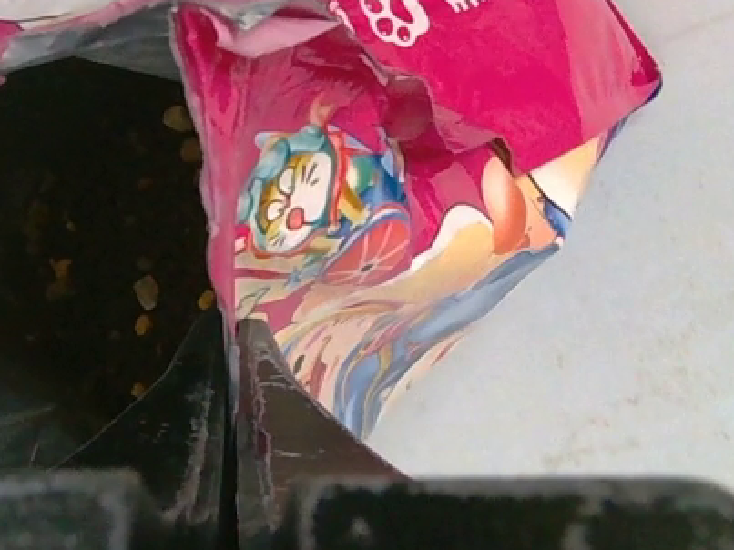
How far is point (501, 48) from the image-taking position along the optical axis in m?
0.194

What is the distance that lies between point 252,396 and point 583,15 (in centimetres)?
16.8

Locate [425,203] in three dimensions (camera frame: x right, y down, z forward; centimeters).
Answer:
(1.2, -1.6, 17.4)

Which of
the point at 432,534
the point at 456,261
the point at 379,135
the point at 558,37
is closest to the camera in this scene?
the point at 432,534

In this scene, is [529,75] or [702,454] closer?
[529,75]

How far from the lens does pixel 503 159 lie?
0.635ft

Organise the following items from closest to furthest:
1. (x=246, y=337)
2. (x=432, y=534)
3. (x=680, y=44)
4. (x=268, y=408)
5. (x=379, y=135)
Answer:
(x=432, y=534)
(x=268, y=408)
(x=246, y=337)
(x=379, y=135)
(x=680, y=44)

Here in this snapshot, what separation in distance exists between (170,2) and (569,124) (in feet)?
0.413

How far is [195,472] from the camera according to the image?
0.077 metres

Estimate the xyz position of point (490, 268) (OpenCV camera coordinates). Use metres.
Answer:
(0.030, -0.002, 0.202)

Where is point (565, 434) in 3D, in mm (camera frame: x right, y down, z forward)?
(97, 80, 418)

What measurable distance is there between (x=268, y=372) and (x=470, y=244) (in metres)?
0.089

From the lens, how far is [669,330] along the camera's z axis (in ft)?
1.285

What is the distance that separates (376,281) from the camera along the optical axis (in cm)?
17.1

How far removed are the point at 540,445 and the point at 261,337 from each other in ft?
1.059

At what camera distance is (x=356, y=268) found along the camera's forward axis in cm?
16.2

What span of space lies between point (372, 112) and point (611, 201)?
0.250m

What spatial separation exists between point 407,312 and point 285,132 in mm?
70

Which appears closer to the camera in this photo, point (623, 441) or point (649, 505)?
point (649, 505)

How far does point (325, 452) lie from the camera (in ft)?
0.276

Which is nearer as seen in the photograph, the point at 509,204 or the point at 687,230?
the point at 509,204

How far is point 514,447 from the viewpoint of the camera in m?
0.427

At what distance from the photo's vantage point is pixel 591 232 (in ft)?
1.282
